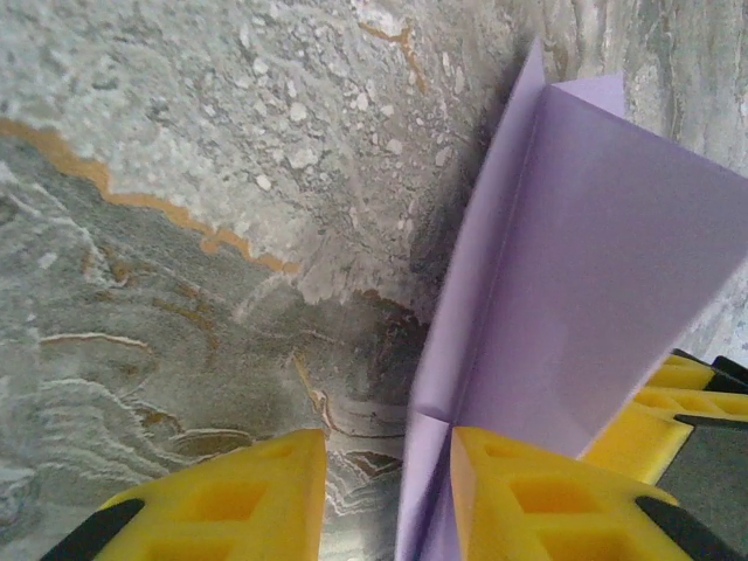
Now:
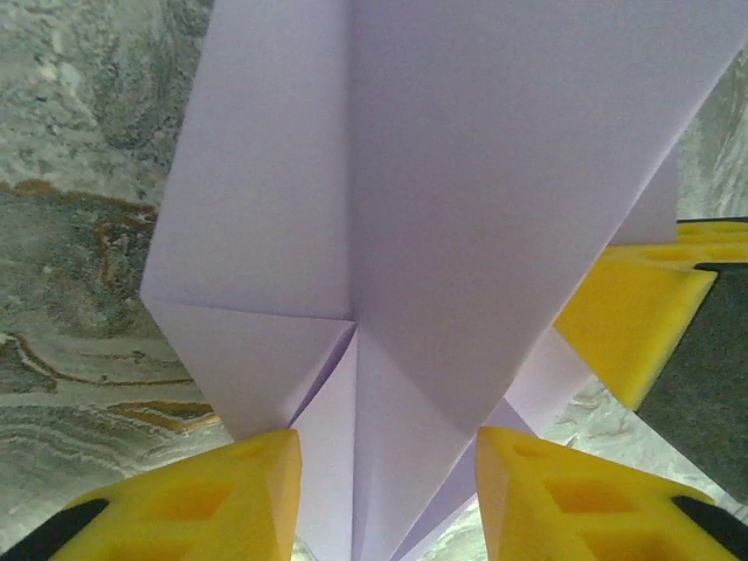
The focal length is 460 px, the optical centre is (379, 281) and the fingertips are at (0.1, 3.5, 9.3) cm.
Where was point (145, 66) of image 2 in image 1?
[440, 223]
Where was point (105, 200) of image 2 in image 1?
[396, 305]
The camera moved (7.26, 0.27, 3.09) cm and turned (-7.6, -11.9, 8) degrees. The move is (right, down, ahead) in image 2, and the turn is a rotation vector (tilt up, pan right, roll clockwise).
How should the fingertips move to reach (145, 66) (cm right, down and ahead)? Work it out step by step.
Match in image 1: (440, 223)
Lens distortion: small
With the camera's turn undone = (440, 223) rotated by (7.6, 11.9, -8) degrees = (530, 139)
Shift in x = 530 - 145 = 385 px
Pixels from centre = 530 - 379 = 151 px
Depth = (focal length * move right - pixels from centre * move ahead) / shift = (460 * 7.26 - 151 * 3.09) / 385 = (3339.6 - 466.59) / 385 = 2873.01 / 385 = 7.5 cm
Right of the camera = (x - centre x) * depth / focal length = (145 - 379) * 7.5 / 460 = -3.8 cm
Down from the camera = (y - centre y) * depth / focal length = (66 - 281) * 7.5 / 460 = -3.5 cm
Offset = (right, down, depth) - fingertips = (-3.8, -3.5, 7.5) - (0.1, 3.5, 9.3) = (-3.9, -7.0, -1.8) cm
Between the fingers? no
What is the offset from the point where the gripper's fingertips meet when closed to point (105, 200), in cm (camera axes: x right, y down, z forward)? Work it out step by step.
Match in image 1: (396, 305)
Lens distortion: small
With the camera's turn undone = (396, 305) rotated by (7.6, 11.9, -8) degrees = (493, 234)
Shift in x = 493 - 105 = 388 px
Pixels from centre = 493 - 379 = 114 px
Depth = (focal length * move right - pixels from centre * move ahead) / shift = (460 * 7.26 - 114 * 3.09) / 388 = (3339.6 - 352.26) / 388 = 2987.34 / 388 = 7.7 cm
Right of the camera = (x - centre x) * depth / focal length = (105 - 379) * 7.7 / 460 = -4.6 cm
Down from the camera = (y - centre y) * depth / focal length = (200 - 281) * 7.7 / 460 = -1.4 cm
Offset = (right, down, depth) - fingertips = (-4.6, -1.4, 7.7) - (0.1, 3.5, 9.3) = (-4.7, -4.9, -1.6) cm
Between the fingers? no
